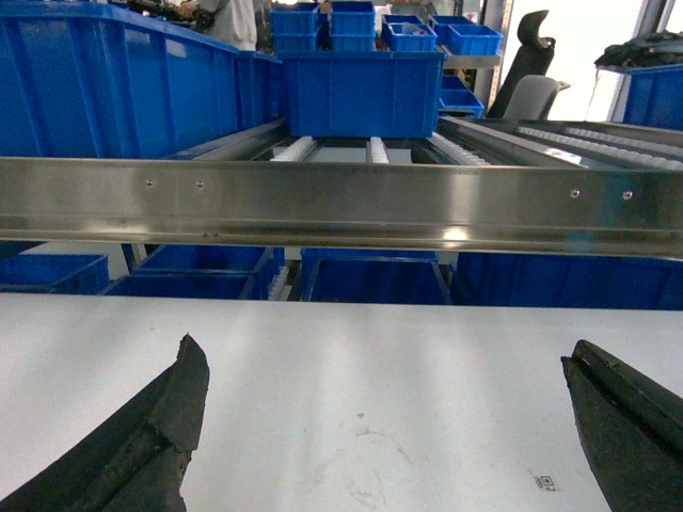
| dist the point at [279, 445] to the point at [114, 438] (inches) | 12.8 |
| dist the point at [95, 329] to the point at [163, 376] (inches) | 20.0 |
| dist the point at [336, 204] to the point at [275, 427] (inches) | 9.7 |
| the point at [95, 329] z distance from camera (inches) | 20.4 |
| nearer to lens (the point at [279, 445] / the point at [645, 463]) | point at [645, 463] |
